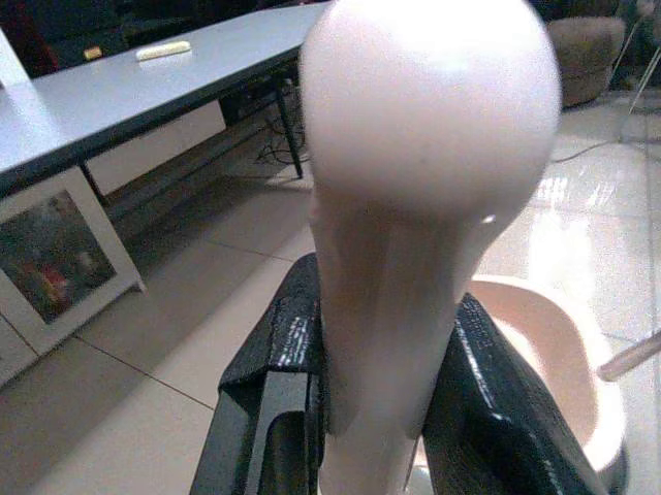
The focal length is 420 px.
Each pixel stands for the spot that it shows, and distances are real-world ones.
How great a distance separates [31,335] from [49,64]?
68.6 cm

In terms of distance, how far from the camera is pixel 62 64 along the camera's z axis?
104.2cm

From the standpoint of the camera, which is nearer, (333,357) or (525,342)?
(333,357)

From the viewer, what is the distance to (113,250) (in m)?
1.210

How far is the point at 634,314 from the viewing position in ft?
2.997

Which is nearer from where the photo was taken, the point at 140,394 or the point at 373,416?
the point at 373,416

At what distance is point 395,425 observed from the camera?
7.0cm

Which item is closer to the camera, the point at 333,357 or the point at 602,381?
the point at 333,357

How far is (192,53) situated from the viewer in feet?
2.799

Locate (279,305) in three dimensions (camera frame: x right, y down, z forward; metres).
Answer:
(-0.009, 0.009, 0.071)

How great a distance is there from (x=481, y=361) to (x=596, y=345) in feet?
1.523

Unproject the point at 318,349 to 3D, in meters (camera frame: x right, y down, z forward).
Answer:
(-0.002, 0.015, 0.065)

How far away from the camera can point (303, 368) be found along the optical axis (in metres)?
0.060

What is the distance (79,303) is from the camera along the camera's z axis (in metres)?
1.168

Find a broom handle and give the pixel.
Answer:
[434,155]

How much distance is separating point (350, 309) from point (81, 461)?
1.046 meters

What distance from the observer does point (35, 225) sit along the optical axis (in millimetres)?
1037

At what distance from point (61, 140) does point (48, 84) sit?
50.7 cm
